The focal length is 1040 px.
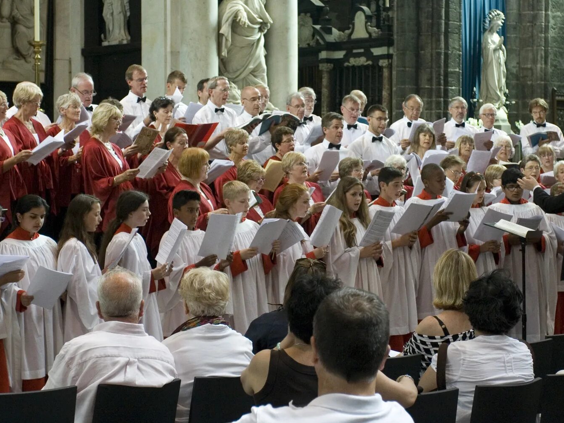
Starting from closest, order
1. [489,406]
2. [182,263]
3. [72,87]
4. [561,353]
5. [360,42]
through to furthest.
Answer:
[489,406], [561,353], [182,263], [72,87], [360,42]

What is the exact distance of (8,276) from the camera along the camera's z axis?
597 cm

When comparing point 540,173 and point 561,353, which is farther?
point 540,173

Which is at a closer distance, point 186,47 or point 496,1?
point 186,47

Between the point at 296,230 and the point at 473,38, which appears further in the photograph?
the point at 473,38

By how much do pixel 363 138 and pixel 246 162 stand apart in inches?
123

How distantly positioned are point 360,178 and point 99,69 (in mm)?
6498

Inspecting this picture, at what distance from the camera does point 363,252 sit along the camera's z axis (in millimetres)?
8129

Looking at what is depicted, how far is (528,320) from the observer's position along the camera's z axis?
969 centimetres

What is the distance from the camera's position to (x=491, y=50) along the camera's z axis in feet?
63.5

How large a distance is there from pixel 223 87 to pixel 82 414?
22.3 feet

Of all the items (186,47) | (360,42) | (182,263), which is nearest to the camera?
(182,263)

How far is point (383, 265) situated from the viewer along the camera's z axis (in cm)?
855

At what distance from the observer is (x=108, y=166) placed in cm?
827

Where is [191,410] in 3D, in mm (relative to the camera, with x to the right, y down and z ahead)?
(-375, 826, 4319)

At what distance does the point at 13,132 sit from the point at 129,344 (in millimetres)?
4641

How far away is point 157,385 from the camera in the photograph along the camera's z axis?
4.24m

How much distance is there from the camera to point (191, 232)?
7.37m

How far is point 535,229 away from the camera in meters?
8.91

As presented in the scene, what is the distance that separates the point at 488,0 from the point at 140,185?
13184mm

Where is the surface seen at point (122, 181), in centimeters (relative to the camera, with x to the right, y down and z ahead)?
(-124, -23, 803)

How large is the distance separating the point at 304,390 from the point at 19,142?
543 centimetres

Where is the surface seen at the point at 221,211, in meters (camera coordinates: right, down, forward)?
(-0.42, 0.00, 7.28)
